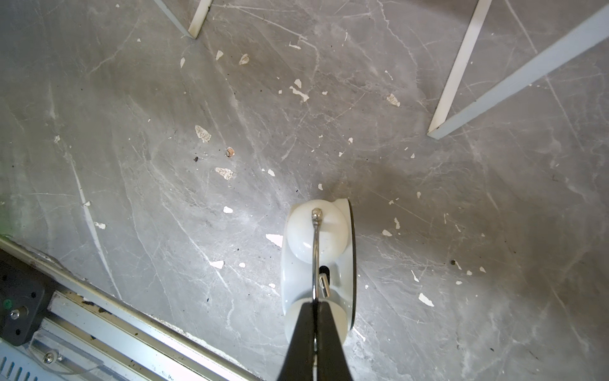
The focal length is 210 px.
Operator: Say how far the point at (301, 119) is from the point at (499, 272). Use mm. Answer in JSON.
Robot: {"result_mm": 243}
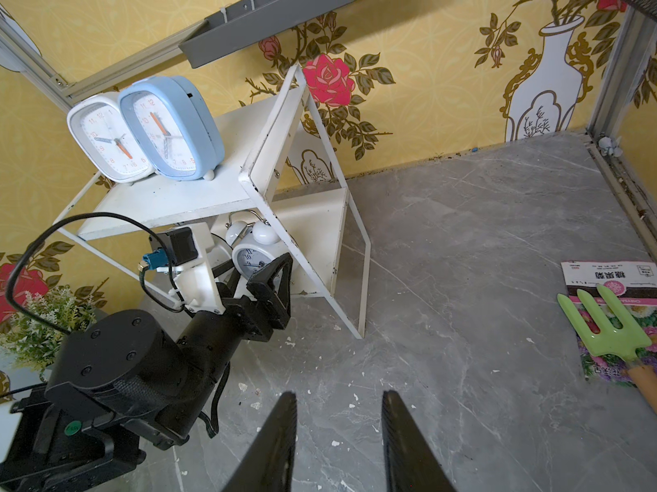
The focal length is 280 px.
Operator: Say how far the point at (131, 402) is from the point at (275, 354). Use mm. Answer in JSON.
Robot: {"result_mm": 358}
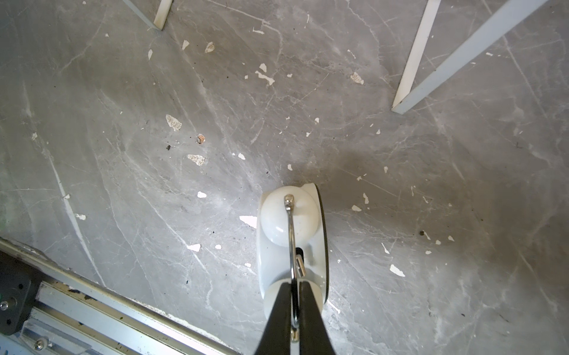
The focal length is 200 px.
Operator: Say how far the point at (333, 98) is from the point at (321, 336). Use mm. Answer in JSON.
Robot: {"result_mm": 200}
